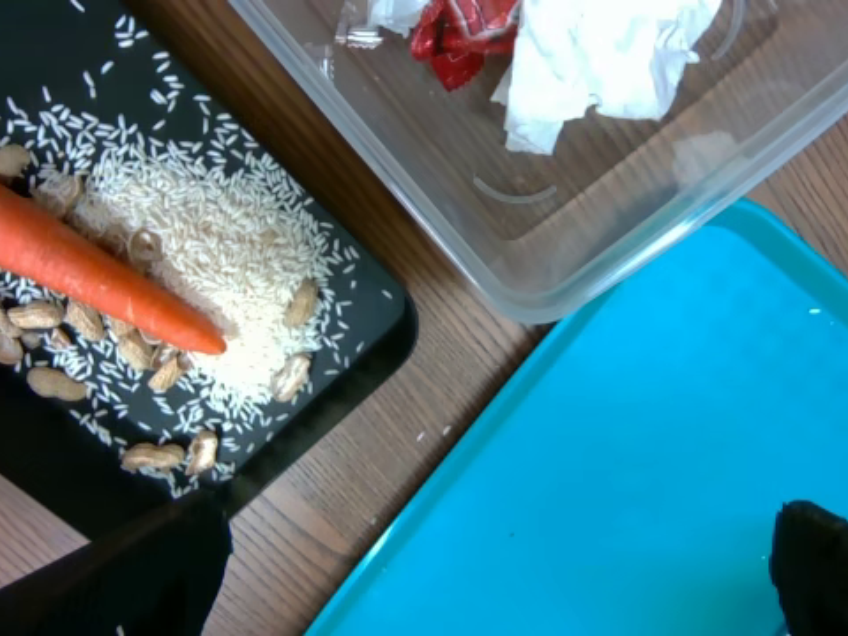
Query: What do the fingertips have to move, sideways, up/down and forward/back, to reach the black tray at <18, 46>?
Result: 7.9 inches left; 2.8 inches up; 7.5 inches forward.
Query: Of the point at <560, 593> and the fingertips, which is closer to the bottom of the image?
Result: The point at <560, 593>.
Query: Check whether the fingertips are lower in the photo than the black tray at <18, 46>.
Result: Yes.
